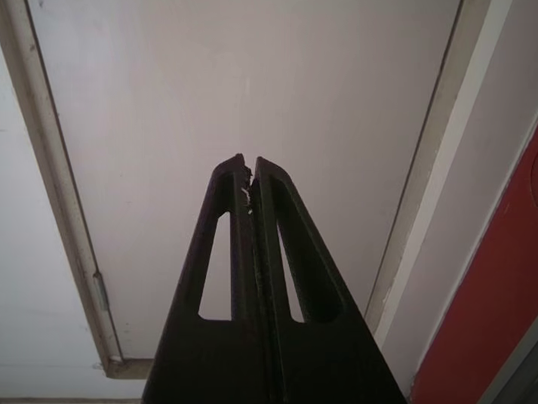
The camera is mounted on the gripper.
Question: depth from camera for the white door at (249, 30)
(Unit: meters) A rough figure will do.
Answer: 0.59 meters

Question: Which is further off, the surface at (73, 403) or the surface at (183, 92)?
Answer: the surface at (73, 403)

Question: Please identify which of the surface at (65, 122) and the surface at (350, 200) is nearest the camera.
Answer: the surface at (65, 122)

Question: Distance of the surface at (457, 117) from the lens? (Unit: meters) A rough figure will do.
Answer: 0.69 meters

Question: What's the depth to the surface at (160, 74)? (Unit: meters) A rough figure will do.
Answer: 0.62 meters

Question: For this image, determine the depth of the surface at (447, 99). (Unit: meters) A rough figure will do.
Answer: 0.68 meters

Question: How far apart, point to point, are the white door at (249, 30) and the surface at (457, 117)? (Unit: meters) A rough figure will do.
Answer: 0.30 meters

